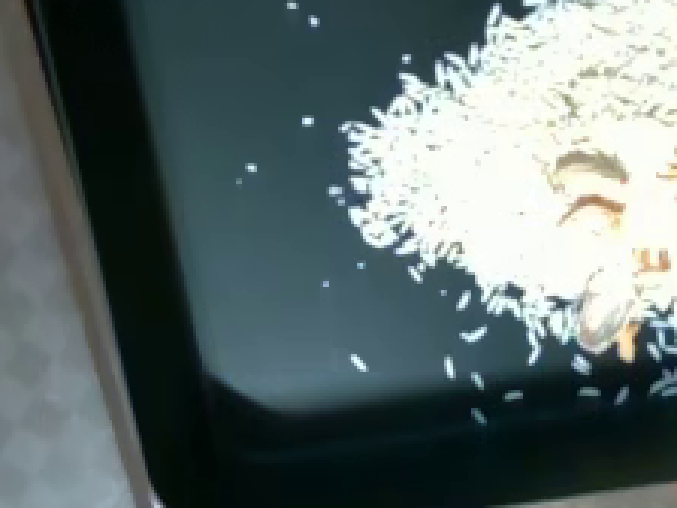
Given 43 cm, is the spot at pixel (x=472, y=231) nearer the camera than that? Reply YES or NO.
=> YES
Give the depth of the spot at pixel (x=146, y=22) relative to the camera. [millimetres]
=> 287 mm
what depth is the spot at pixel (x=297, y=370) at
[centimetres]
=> 30.2 cm
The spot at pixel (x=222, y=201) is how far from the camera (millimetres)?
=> 295 mm
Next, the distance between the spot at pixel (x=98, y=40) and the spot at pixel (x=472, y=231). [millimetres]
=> 118 mm
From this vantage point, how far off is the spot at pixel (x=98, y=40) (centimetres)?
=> 27.8 cm
